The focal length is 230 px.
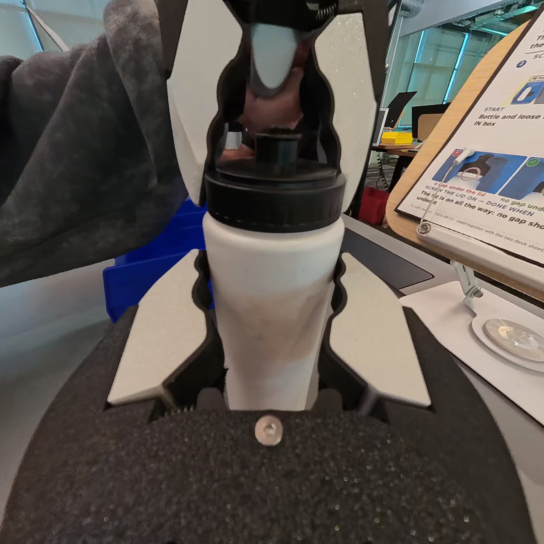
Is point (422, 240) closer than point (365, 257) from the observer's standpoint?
Yes

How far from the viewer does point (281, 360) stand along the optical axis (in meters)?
0.126

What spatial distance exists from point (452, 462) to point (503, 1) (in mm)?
6241

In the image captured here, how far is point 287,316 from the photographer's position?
0.110 metres

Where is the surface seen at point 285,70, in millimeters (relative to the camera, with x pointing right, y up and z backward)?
(8, 119, -135)

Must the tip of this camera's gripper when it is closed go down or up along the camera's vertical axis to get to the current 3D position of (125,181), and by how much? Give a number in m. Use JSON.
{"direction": "up", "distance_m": 0.072}

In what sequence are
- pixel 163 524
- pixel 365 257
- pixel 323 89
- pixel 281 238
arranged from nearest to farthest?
pixel 163 524
pixel 281 238
pixel 323 89
pixel 365 257

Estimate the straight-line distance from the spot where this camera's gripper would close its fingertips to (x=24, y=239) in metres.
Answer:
0.230

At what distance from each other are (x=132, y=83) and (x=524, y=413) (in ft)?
1.401

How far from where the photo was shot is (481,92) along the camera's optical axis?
0.788 feet

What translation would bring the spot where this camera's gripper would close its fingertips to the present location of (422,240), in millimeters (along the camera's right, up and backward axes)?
(166, 25, -109)

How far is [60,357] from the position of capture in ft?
0.842

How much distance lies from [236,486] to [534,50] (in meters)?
0.392

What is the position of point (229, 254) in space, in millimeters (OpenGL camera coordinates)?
(-18, 7, -97)

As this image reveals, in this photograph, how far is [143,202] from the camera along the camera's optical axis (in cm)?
22.1

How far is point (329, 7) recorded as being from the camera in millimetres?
113

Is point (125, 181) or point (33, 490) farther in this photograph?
point (125, 181)

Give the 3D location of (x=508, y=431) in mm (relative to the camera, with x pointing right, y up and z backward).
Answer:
(207, -139, -199)

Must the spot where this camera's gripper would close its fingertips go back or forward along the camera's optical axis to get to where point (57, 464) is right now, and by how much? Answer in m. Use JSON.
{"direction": "back", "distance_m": 0.096}

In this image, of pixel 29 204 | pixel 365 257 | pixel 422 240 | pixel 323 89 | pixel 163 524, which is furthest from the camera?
pixel 365 257

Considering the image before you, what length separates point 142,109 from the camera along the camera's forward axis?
0.552 ft

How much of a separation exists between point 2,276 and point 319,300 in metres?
0.308

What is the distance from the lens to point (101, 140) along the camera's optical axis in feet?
0.596

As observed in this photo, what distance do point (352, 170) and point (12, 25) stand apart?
229.80 inches

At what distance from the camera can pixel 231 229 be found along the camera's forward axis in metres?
0.094

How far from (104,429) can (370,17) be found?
7.49 inches
